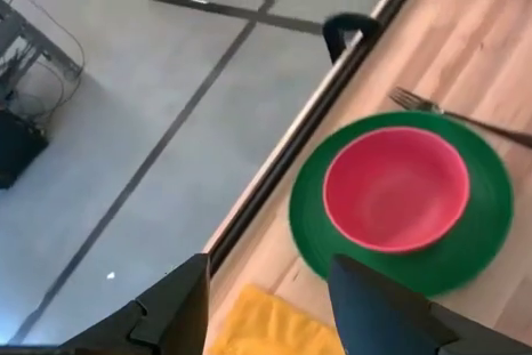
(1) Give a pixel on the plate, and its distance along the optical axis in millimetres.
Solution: (486, 247), 384 millimeters
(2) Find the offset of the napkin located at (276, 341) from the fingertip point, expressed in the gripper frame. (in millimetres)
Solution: The gripper-frame move from the fingertips to the napkin located at (276, 341) is 30 millimeters right, 249 millimeters down and 269 millimeters forward.
